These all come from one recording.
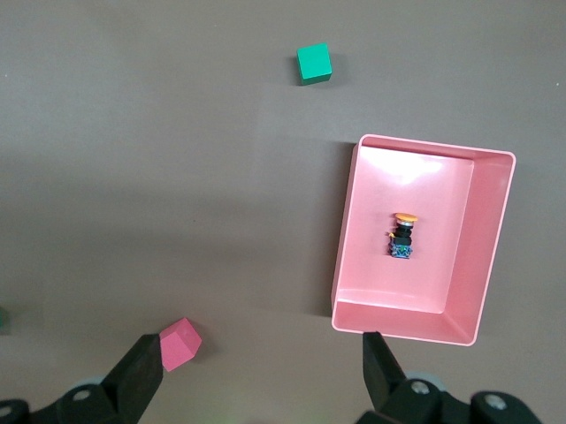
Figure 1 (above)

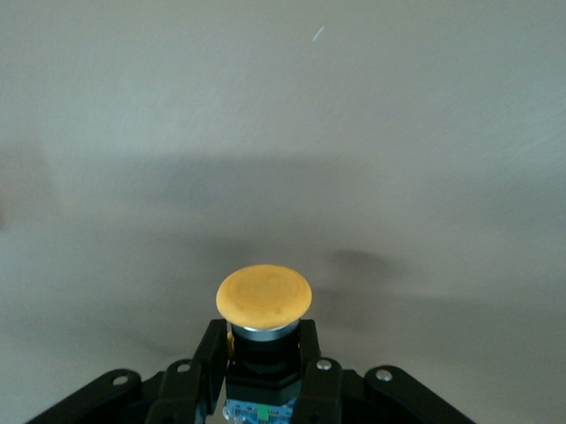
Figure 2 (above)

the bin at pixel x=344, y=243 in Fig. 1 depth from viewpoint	22.0 inches
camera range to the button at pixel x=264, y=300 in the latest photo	5.4 inches
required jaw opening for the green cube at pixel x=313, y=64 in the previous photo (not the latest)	2.1 inches
